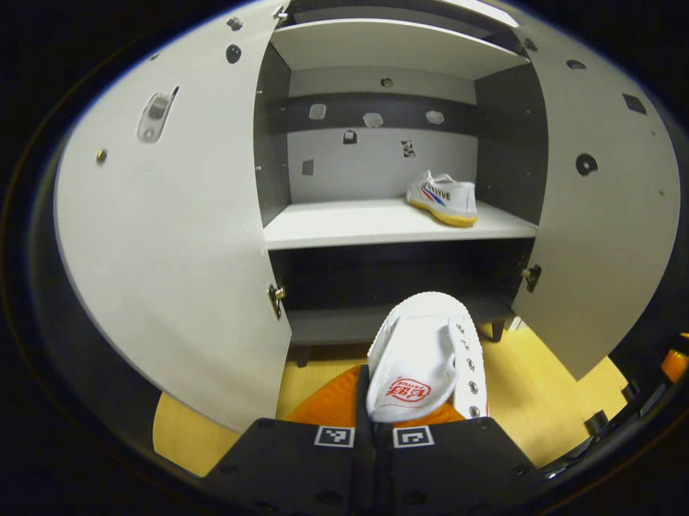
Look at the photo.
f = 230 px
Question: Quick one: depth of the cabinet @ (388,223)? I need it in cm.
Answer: About 35.1 centimetres

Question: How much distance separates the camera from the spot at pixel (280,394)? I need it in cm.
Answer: About 37.8 centimetres

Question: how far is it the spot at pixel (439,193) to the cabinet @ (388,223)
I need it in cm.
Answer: About 10.1 centimetres

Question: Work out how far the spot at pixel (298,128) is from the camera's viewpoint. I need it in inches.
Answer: About 18.2 inches

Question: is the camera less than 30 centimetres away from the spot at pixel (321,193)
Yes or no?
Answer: No

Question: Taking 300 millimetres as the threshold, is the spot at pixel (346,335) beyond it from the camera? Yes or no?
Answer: Yes

